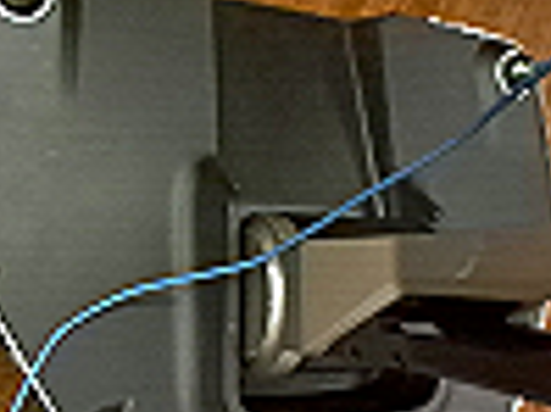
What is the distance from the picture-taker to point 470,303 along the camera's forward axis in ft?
1.031

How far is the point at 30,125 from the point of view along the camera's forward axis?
1.255 ft

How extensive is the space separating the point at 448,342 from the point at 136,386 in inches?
8.61

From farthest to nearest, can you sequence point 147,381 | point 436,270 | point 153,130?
point 153,130
point 147,381
point 436,270

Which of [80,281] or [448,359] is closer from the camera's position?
[448,359]

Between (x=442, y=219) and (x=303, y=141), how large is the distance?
16.3 centimetres

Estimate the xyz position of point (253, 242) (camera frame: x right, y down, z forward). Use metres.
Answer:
(-0.018, 0.028, 0.384)

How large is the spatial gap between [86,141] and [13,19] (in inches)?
4.55

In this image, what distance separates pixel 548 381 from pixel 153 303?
255mm

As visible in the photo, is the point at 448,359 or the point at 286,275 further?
the point at 286,275

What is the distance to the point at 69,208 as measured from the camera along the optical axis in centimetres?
38.0

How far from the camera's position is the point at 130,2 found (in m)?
0.440

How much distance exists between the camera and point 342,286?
32.9cm

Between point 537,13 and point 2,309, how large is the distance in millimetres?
1120

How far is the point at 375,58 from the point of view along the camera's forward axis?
55.8 cm

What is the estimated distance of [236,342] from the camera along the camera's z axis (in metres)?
0.383

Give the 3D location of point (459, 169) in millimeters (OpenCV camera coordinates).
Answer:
(193, -38, 572)

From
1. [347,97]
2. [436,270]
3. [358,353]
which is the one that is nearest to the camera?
[436,270]

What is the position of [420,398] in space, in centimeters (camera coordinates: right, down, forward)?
(12.8, 17.3, 47.5)

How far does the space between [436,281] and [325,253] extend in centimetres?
8.3

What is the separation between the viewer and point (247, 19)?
54.3 centimetres

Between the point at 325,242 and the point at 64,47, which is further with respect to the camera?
the point at 64,47

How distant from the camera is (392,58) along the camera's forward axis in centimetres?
56.1
